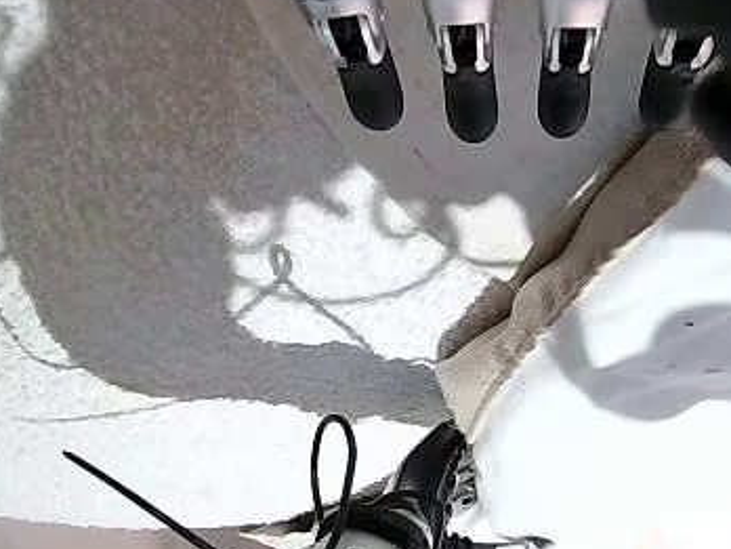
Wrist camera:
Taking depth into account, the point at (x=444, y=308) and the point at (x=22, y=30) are 0.23 m apart.
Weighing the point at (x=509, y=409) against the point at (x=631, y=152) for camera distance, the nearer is the point at (x=631, y=152).
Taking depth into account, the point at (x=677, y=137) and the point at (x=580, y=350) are 0.12 m apart.
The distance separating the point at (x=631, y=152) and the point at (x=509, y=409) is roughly 0.16 m.
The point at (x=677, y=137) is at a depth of 0.28 m.
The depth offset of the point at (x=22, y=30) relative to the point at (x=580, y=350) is -0.07 m.
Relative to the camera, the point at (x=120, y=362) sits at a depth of 0.40 m.
